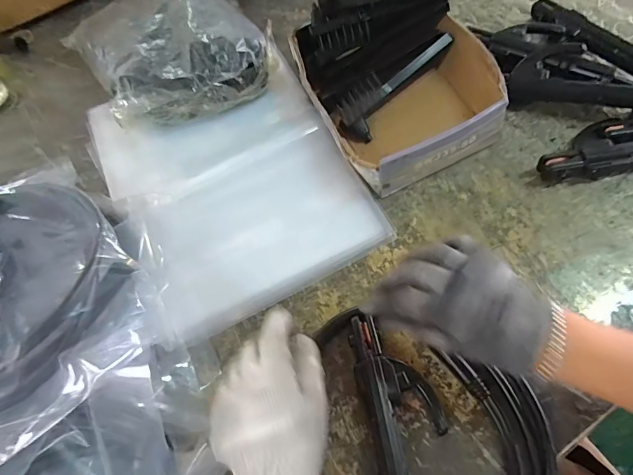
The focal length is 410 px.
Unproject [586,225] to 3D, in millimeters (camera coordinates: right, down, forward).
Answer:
(300, -13, 427)

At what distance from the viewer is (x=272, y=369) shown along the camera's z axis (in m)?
0.32

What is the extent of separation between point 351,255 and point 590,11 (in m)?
0.52

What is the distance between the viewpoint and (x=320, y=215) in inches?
19.34

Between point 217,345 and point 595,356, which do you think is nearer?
point 595,356

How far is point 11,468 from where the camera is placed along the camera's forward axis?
0.38 metres

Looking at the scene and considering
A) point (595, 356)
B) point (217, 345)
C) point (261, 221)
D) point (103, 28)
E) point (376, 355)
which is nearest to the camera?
point (595, 356)

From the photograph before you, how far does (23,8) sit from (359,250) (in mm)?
675

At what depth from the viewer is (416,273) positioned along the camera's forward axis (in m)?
0.30

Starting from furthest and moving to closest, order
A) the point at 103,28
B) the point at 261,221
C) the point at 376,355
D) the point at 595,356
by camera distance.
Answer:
the point at 103,28 > the point at 261,221 > the point at 376,355 > the point at 595,356

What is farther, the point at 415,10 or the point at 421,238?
the point at 415,10

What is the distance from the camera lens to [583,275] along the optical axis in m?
0.41

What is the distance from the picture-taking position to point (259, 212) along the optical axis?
50.3cm

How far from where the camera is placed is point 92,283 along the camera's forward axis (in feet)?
1.36

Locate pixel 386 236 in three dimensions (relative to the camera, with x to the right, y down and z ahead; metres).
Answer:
(0.080, 0.000, 0.454)

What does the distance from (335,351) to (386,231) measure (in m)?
0.14

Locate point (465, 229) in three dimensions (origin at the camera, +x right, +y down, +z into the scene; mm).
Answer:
(170, -8, 450)

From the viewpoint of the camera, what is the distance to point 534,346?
273 mm

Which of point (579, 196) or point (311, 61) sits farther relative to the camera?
point (311, 61)

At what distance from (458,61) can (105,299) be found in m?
0.49

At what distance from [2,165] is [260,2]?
44.5cm

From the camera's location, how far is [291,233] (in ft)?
1.61

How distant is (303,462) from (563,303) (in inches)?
11.86
